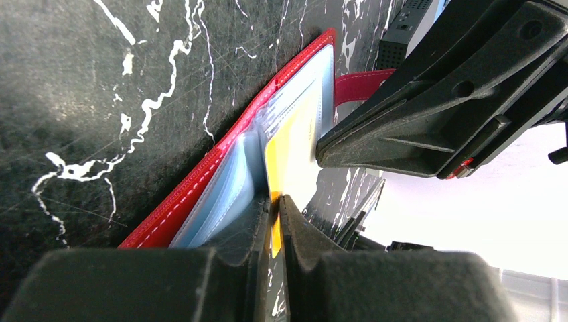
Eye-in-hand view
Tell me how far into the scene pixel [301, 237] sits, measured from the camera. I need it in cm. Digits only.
8.8
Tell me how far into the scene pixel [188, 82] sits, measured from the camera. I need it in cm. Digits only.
8.8
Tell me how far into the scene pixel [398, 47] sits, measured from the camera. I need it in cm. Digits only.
26.7
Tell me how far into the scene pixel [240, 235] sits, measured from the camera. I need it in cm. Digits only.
8.9
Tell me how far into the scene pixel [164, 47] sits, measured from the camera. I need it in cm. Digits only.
7.7
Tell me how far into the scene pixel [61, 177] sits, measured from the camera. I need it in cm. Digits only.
6.5
